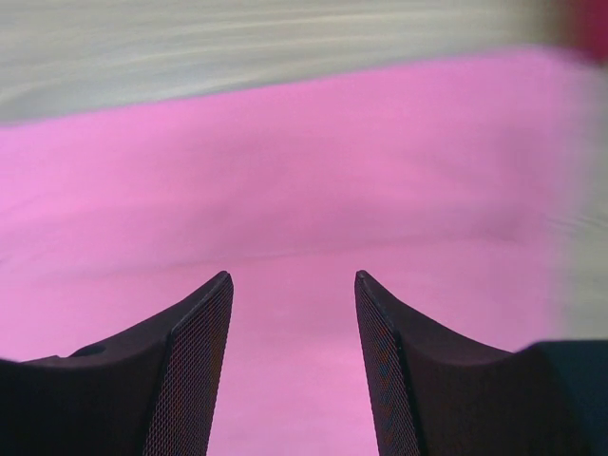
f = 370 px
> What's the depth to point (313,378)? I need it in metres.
0.250 meters
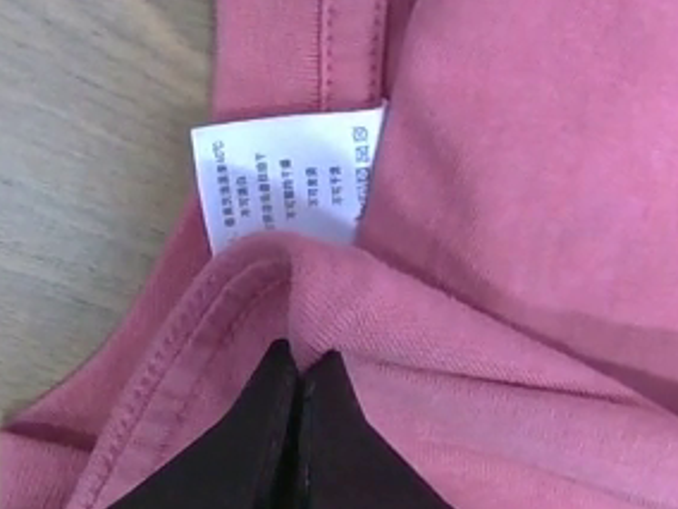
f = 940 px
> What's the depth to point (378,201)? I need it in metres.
0.167 meters
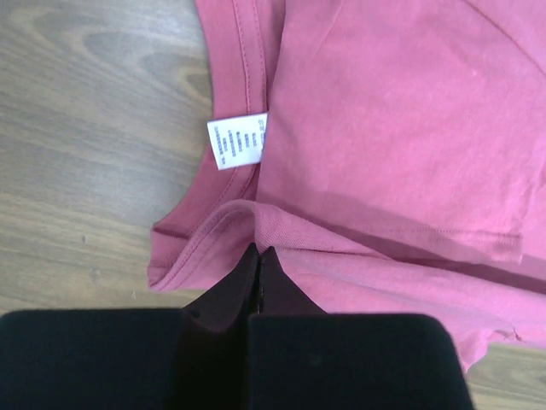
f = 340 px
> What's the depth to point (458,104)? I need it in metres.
0.194 meters
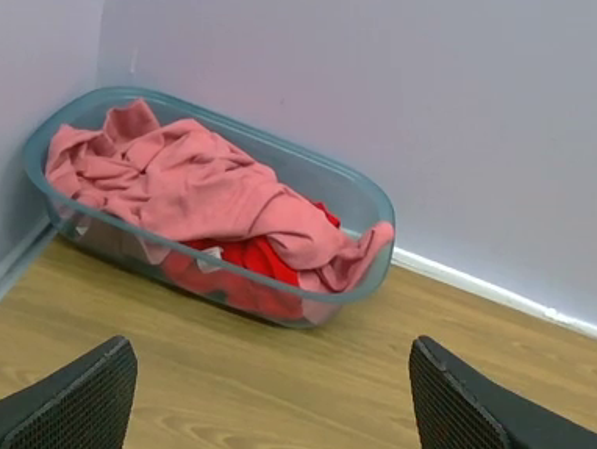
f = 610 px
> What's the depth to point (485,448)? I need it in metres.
0.091 meters
